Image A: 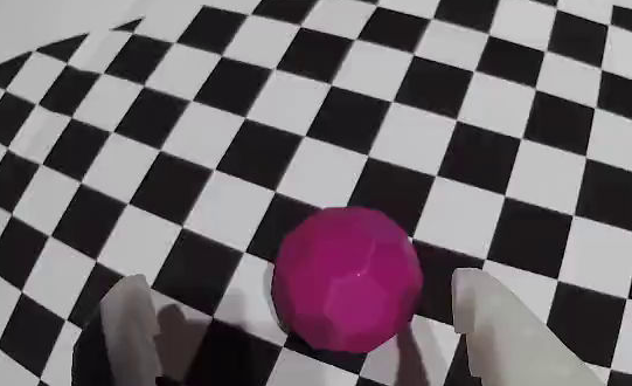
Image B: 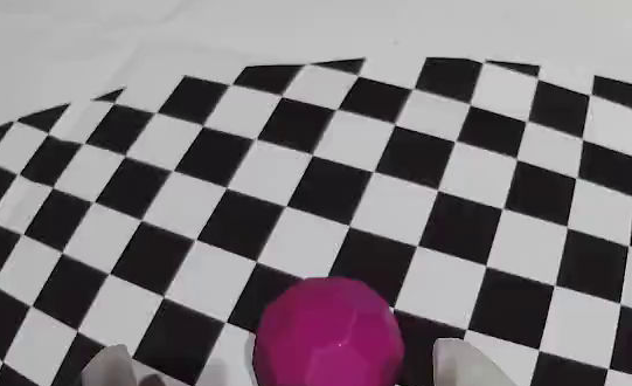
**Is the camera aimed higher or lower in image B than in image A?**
Higher.

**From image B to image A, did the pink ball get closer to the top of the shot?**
Yes.

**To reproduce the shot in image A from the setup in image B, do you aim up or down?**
Down.

